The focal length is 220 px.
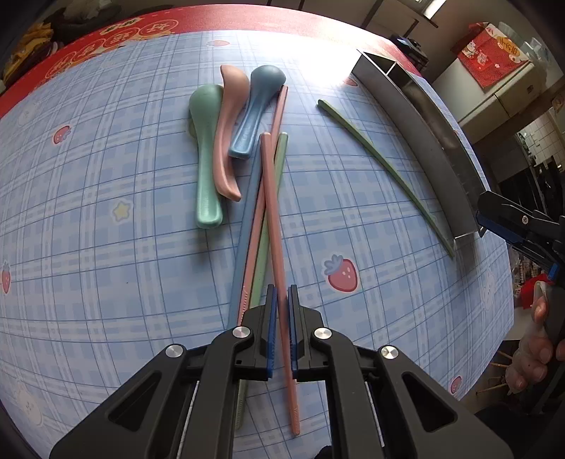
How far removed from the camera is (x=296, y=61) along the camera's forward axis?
0.692ft

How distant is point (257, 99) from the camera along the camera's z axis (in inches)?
6.37

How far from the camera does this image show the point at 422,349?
0.15 m

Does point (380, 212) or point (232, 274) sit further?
point (380, 212)

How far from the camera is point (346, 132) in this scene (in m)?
0.19

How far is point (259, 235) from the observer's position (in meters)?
0.14

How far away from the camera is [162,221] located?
0.418ft

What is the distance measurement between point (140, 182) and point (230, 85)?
10.2cm

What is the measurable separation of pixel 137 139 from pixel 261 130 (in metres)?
0.10

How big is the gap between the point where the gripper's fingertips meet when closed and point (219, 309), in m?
0.04

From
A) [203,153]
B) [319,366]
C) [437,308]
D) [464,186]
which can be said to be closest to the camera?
[319,366]

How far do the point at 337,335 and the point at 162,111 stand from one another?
20.8cm

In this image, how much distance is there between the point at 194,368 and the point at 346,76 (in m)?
0.33

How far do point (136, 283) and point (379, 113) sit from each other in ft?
0.97

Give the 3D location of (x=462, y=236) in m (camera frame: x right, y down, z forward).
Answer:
(0.231, 0.002, 0.204)

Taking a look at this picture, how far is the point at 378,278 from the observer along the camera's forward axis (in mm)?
156

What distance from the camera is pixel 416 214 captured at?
0.19m

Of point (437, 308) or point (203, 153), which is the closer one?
point (203, 153)

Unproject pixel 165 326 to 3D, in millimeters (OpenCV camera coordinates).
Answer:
(-71, 56, 111)

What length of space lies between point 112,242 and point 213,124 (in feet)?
0.36

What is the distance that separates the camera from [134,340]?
102mm

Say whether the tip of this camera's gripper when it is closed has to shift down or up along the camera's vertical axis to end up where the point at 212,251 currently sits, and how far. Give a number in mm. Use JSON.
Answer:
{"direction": "up", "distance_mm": 25}

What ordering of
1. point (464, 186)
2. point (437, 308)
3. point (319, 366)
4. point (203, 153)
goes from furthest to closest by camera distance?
point (464, 186)
point (437, 308)
point (203, 153)
point (319, 366)

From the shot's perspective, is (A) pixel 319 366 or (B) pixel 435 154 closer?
(A) pixel 319 366

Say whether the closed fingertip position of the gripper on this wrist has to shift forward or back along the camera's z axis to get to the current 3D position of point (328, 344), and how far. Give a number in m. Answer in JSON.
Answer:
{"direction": "back", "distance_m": 0.059}

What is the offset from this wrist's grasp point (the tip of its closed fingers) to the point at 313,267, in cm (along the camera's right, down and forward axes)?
(2.2, -1.3, 1.4)

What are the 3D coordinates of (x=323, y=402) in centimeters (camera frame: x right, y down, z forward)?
(3.1, 12.0, 12.0)
